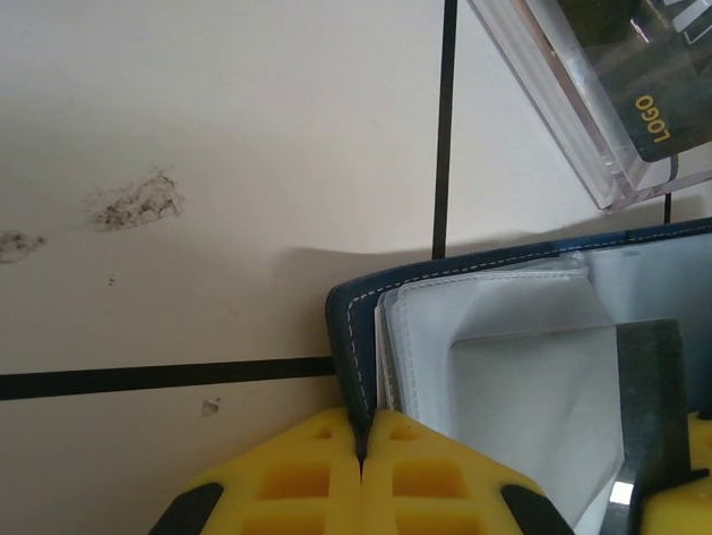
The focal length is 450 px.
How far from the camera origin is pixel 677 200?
0.157 metres

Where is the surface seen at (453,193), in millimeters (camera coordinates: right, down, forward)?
(24, -18, 109)

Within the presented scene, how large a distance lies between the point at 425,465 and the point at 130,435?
0.050m

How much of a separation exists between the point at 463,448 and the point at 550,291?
5.0cm

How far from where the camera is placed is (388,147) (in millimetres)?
100

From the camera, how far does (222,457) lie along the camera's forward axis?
84 mm

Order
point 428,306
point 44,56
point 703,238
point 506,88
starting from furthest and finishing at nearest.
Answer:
point 703,238
point 506,88
point 428,306
point 44,56

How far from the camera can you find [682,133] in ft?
0.404

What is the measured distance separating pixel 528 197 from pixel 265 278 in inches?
2.97

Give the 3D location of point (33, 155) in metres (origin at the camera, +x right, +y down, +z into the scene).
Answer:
(-0.050, -0.017, 0.069)

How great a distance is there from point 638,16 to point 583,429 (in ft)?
0.328

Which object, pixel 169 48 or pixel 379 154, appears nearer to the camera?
pixel 169 48

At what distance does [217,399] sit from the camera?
0.273 ft

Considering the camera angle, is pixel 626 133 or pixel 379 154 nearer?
pixel 379 154

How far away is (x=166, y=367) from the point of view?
7.9cm

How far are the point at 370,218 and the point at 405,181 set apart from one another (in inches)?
0.50

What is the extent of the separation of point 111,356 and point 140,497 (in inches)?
1.01

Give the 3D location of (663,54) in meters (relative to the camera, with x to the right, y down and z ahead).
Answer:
(0.078, -0.054, 0.112)

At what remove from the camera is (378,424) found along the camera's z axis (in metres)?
0.083

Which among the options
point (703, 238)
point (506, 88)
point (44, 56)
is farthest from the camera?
point (703, 238)

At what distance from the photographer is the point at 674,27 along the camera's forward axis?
0.354 ft

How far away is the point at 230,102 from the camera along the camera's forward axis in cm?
8.3

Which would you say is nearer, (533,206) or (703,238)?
(533,206)
